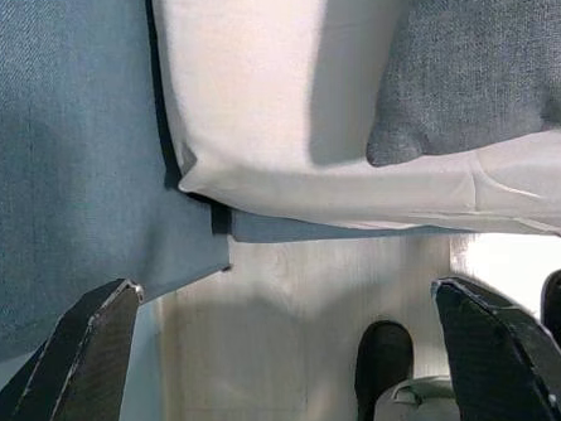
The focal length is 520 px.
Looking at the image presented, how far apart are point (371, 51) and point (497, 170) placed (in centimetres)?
9.6

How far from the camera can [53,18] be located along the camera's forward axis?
207 millimetres

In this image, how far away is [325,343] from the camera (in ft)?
2.275

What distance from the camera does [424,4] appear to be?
23.2cm

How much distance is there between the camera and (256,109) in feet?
1.007

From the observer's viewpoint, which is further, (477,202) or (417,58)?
(477,202)

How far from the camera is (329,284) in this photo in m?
0.699

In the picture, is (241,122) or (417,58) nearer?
(417,58)

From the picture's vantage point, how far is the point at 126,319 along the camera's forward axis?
10.1cm

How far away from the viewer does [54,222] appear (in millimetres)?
198

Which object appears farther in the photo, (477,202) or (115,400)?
(477,202)

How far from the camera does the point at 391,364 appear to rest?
64.6 centimetres

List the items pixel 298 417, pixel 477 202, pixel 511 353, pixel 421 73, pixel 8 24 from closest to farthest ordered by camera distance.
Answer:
pixel 511 353, pixel 8 24, pixel 421 73, pixel 477 202, pixel 298 417

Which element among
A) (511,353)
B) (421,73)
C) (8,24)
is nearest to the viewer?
(511,353)

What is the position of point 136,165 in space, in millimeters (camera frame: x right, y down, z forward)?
(-87, -27, 305)

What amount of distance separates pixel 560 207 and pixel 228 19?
0.223 metres

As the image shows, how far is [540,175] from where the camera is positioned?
0.280m

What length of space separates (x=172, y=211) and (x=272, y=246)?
0.338 m

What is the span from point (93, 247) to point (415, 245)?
0.530 meters

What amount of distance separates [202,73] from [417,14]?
0.134 metres

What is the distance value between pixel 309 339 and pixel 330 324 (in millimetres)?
36

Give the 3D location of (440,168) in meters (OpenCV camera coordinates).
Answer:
(0.085, -0.023, 0.278)

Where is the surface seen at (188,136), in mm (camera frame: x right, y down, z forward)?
(-58, -47, 320)
